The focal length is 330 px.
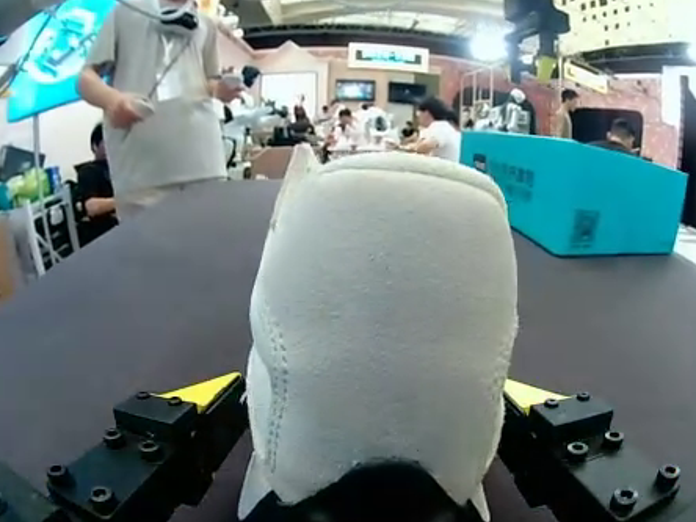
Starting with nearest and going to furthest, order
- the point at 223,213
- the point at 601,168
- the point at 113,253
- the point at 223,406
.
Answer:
1. the point at 223,406
2. the point at 601,168
3. the point at 113,253
4. the point at 223,213

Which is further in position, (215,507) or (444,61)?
(444,61)

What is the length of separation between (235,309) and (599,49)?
674.3 cm

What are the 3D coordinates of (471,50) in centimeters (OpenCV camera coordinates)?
(242.6, -425.2, 534.7)

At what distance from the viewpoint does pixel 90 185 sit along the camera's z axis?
1.427 m

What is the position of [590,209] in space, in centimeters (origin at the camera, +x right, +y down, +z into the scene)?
(29.1, -6.3, 31.8)

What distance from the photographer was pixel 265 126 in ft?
9.509

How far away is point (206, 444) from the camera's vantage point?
7.5 cm

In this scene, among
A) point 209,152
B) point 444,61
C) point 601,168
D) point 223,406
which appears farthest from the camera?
point 444,61

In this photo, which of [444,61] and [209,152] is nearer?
[209,152]

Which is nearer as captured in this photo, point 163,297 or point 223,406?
point 223,406

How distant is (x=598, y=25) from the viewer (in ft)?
10.867

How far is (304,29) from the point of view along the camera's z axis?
5775 millimetres

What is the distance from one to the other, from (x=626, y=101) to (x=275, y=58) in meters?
6.930

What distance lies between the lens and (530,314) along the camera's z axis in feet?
0.751

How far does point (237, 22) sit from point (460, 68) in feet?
15.377

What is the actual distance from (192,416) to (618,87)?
6821 millimetres

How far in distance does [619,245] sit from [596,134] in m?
5.858

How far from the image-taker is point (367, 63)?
5870mm

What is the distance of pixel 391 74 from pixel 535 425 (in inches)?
276.65

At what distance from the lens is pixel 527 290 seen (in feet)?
0.873

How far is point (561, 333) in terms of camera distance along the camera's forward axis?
0.202m

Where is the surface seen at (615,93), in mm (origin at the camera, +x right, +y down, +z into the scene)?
(4707, -3015, 3850)
